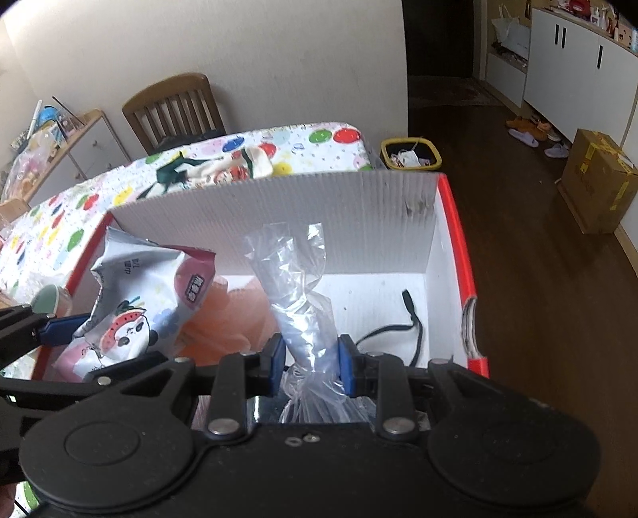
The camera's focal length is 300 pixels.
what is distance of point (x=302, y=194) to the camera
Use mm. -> Roughly 187 mm.
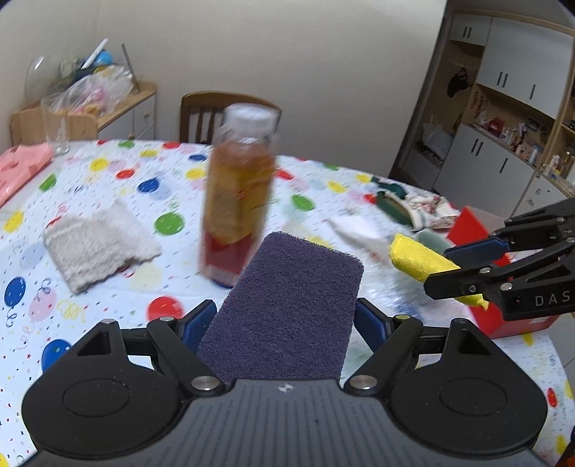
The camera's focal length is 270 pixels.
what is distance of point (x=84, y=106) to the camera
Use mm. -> Roughly 509 mm.
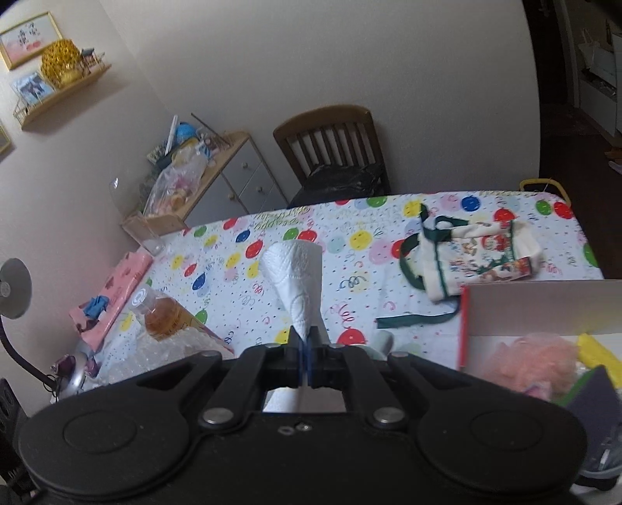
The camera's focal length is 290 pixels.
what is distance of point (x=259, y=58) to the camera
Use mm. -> Roughly 888 mm.
